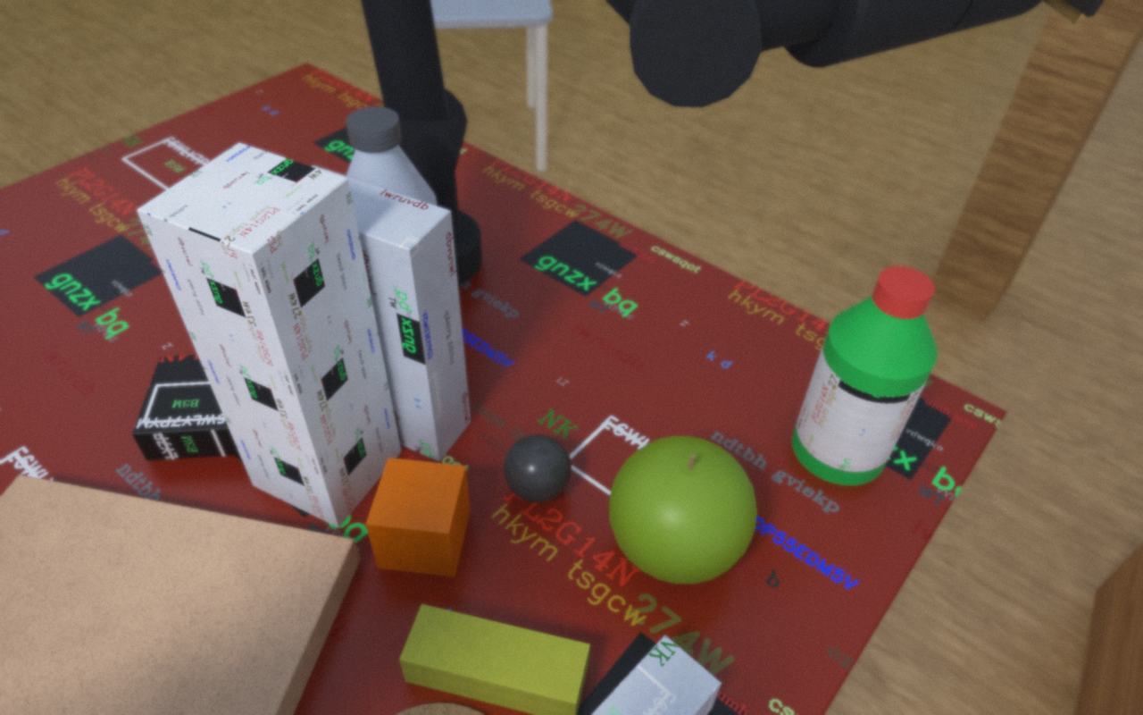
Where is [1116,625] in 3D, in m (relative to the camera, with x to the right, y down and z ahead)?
(0.879, 0.431, 1.320)

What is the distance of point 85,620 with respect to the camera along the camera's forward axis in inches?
17.01

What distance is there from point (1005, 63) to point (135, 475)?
3.30 metres

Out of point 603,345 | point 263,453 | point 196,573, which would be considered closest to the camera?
point 196,573

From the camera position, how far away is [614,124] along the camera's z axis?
261.5 centimetres

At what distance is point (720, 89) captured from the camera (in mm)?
375

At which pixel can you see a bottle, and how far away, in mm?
(867, 380), 469 mm

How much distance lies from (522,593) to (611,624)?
54mm

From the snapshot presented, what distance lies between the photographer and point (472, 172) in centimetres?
78.4

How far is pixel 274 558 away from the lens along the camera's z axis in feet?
1.51

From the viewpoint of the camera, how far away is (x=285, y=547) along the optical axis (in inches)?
18.34

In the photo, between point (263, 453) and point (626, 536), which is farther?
point (263, 453)

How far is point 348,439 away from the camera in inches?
18.79

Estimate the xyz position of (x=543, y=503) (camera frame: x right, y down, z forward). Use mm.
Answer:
(-18, 93, 520)

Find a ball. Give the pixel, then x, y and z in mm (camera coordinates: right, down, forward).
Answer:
(538,468), at (-20, 67, 491)

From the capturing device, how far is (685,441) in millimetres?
465

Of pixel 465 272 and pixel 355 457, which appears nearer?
pixel 355 457

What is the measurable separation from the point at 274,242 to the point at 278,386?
8.9cm

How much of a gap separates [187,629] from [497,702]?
0.17m
